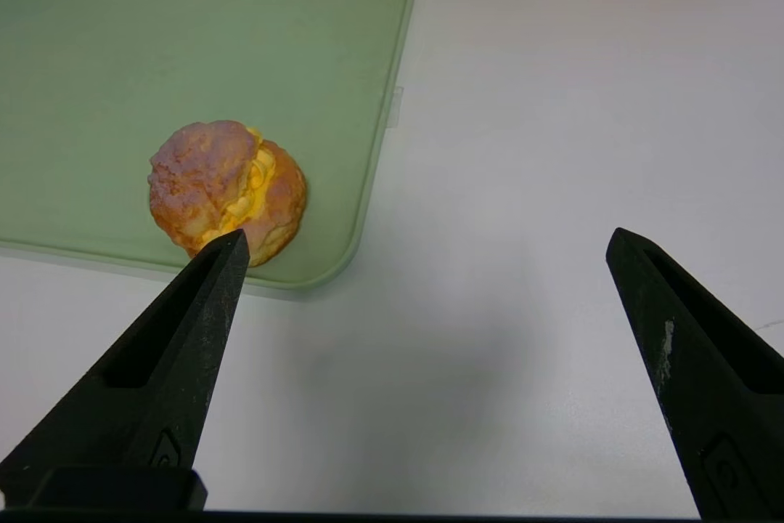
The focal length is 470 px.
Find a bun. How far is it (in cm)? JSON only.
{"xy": [225, 179], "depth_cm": 21.7}
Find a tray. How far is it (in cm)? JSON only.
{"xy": [64, 82], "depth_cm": 33.3}
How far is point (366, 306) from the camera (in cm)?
24.4
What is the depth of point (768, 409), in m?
0.07
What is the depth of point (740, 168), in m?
0.24
